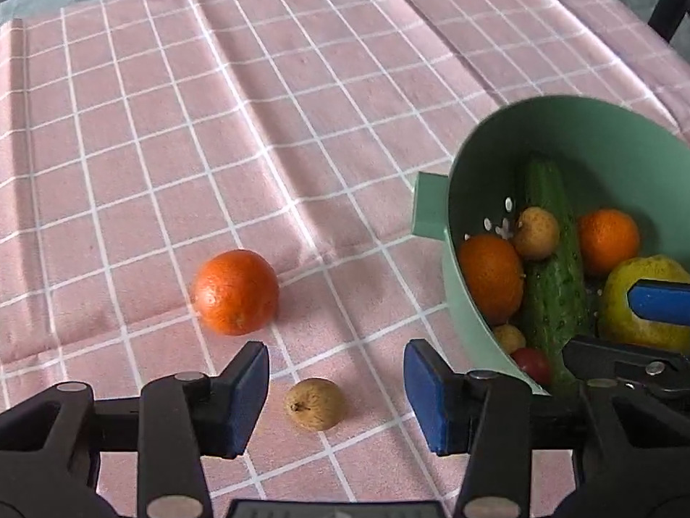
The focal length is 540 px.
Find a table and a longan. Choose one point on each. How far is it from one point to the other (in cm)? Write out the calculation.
Table: at (43, 175), depth ≈ 32.5 cm
Longan: at (315, 402), depth ≈ 23.8 cm
Gap across the image ≈ 21.9 cm
Depth gap = 32.5 - 23.8 = 8.7 cm
Total distance = √(gap across the image² + depth gap²) = √(21.9² + 8.7²) = 23.6 cm
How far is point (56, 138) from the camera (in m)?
0.344
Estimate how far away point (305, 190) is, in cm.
32.9
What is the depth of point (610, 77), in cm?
43.3
